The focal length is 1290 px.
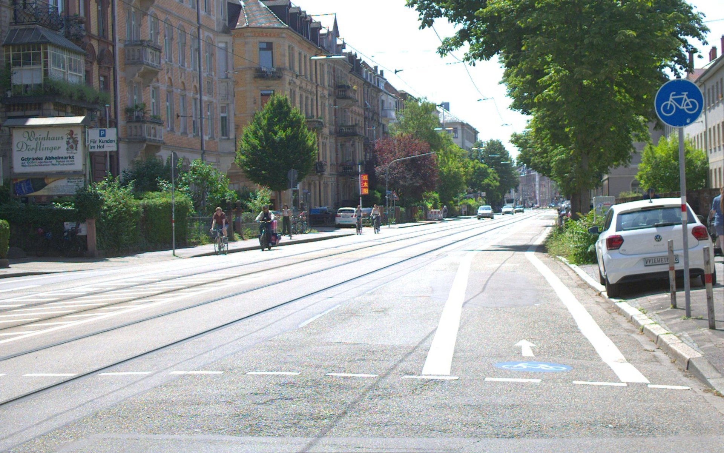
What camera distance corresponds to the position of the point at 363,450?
8289 millimetres

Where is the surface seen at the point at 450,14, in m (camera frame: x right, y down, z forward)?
(3.21, -7.30, 45.85)

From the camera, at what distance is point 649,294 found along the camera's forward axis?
19735 millimetres

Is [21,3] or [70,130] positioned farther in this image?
[21,3]

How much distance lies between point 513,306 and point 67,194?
34.2 meters

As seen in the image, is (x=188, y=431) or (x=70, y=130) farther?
(x=70, y=130)

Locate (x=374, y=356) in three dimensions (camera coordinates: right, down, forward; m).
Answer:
(0.15, 1.35, 13.10)

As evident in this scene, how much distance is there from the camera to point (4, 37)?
49523 mm

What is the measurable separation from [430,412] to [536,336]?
5425 millimetres

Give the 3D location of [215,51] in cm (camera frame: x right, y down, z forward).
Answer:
(-871, -1017, 7784)

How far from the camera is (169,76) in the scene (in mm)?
69885

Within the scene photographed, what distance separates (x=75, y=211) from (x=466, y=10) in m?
16.1

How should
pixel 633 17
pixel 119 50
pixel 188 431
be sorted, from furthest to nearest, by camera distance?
1. pixel 119 50
2. pixel 633 17
3. pixel 188 431

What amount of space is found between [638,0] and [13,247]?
18.7 meters

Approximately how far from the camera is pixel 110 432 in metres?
8.95

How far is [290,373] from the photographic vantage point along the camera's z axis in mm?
11891

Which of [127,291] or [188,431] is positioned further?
[127,291]

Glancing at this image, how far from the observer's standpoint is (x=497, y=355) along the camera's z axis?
13.3 metres

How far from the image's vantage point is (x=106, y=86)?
53272mm

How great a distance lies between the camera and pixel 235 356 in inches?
526

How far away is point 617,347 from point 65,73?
39.3 metres

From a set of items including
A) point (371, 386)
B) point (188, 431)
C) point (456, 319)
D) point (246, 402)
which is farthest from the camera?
point (456, 319)

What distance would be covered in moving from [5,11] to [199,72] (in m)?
25.7
